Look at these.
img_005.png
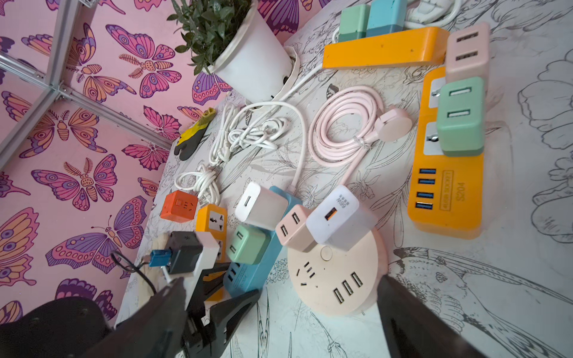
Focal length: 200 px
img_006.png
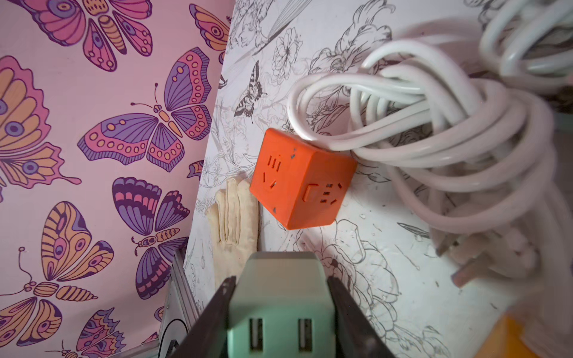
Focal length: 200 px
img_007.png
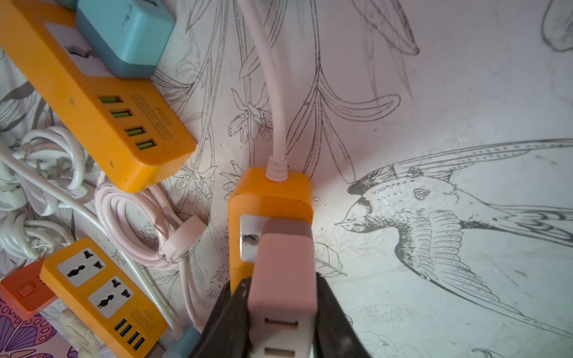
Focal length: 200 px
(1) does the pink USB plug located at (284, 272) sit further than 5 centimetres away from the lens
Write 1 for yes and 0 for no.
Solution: 1
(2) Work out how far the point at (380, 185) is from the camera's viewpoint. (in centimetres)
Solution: 12.2
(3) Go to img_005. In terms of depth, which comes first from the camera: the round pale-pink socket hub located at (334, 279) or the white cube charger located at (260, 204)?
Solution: round pale-pink socket hub
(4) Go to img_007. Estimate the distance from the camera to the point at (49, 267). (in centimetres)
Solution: 23.2
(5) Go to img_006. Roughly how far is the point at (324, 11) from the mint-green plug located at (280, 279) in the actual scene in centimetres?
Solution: 24.5
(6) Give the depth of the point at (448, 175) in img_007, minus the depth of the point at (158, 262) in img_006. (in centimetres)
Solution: -42.4
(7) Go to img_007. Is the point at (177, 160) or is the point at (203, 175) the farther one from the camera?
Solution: point at (203, 175)
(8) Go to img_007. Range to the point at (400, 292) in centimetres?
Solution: 14.4
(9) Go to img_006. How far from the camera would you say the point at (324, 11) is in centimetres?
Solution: 21.4
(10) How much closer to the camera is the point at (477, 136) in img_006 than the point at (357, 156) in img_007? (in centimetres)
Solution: 3.2
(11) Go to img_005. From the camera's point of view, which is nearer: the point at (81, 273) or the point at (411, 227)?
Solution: point at (411, 227)
